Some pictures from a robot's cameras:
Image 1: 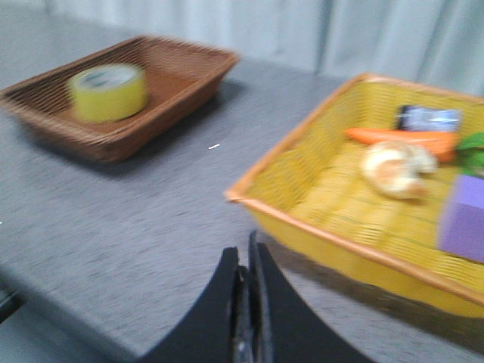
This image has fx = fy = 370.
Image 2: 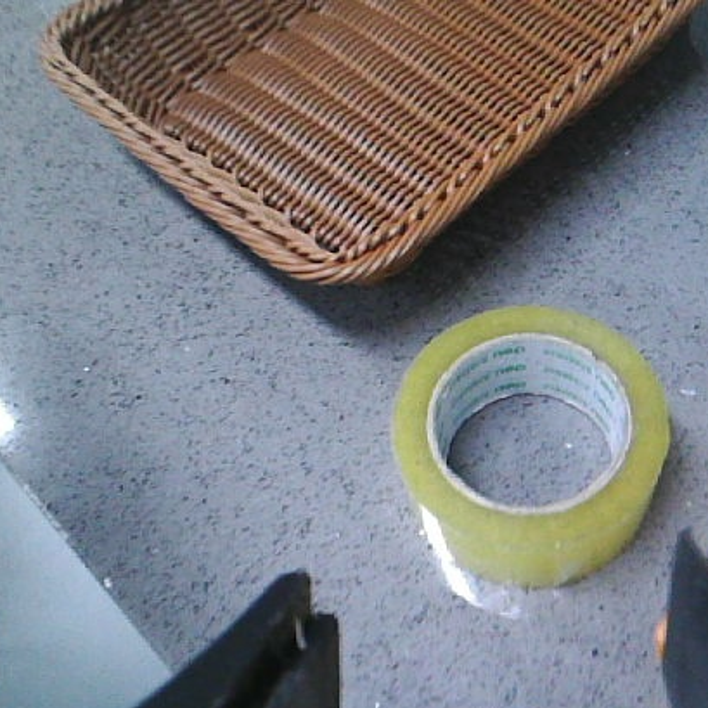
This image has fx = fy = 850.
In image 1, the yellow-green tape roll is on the left.
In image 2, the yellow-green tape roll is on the right.
